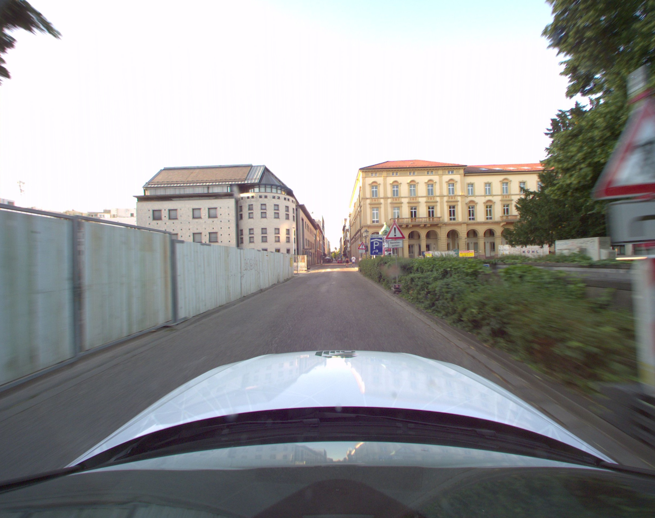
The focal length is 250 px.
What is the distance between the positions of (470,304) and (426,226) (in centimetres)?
4270

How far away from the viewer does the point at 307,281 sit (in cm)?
1789

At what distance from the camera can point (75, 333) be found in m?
3.71

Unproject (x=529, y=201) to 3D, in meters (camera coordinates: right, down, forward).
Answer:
(20.24, -5.64, 25.08)

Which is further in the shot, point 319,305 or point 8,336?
point 319,305

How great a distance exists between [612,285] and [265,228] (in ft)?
117

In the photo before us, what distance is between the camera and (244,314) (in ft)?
24.0

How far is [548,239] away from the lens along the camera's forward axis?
20.5 metres

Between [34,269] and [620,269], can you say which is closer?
[34,269]

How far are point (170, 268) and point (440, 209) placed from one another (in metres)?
46.5

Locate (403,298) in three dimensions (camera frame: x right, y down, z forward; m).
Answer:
(2.48, 1.41, 8.49)

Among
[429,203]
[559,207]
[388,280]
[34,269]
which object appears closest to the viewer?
[34,269]

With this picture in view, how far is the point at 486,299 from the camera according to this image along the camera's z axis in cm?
391

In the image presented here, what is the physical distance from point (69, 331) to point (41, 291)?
697 millimetres

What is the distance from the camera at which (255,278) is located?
11.6m

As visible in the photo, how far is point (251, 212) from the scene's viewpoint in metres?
36.9

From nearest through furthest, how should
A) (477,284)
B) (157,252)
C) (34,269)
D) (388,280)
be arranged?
(34,269), (477,284), (157,252), (388,280)

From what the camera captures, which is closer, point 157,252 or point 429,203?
point 157,252

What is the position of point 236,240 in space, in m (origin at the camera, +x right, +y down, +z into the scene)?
(-14.36, -2.55, 36.95)

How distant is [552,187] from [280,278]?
15400mm

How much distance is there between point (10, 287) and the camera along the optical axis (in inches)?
116

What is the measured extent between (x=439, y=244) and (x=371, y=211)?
13.8 m

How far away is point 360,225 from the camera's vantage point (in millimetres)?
48914
